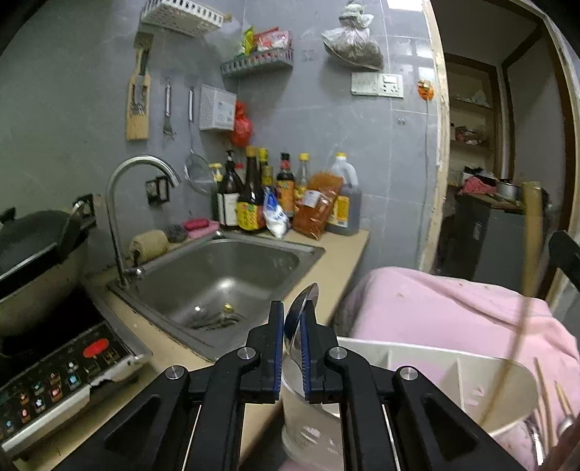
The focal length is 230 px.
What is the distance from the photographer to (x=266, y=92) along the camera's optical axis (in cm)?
76.7

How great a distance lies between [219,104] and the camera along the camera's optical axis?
0.653 m

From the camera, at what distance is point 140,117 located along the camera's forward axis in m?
0.467

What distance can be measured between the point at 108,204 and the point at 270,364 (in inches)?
17.85

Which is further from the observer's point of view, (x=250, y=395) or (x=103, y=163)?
(x=103, y=163)

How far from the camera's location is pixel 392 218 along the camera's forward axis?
2.371 feet

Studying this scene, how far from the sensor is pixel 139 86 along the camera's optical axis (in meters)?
0.426

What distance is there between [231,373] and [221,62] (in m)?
0.972

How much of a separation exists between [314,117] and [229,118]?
0.961 feet

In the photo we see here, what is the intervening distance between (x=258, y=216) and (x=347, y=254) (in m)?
0.281

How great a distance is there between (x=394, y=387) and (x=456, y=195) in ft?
6.309

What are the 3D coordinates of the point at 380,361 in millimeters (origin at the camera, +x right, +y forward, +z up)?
(64, 138, -88)

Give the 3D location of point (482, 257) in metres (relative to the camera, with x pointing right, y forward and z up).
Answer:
(0.977, 0.879, -0.093)

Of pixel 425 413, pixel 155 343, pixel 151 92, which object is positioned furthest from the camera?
pixel 151 92

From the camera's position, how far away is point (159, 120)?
0.537 metres

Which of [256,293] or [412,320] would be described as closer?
[412,320]

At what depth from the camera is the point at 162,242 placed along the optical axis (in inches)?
21.53

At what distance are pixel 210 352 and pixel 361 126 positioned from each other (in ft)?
2.413

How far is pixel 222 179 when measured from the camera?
28.30 inches

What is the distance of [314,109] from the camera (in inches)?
28.25

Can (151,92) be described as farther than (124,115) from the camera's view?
Yes

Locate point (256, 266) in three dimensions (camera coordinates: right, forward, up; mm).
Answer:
(-95, 660, -89)

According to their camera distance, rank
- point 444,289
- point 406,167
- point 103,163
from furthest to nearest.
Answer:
point 406,167 > point 103,163 > point 444,289
